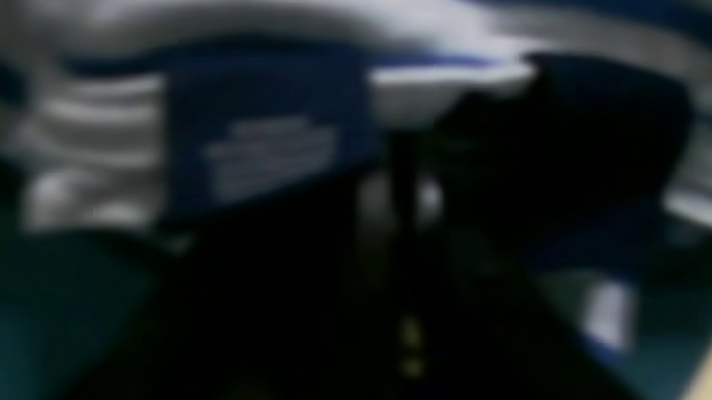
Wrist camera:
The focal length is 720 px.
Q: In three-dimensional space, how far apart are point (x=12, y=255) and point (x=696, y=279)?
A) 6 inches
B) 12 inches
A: A) 6 inches
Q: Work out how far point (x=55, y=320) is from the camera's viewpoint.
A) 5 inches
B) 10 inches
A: A) 5 inches
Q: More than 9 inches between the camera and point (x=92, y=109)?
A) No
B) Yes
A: A) No
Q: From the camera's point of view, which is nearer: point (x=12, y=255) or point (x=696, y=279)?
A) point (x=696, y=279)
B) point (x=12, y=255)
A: B) point (x=12, y=255)
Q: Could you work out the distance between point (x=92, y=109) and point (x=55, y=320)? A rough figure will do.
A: 2 inches
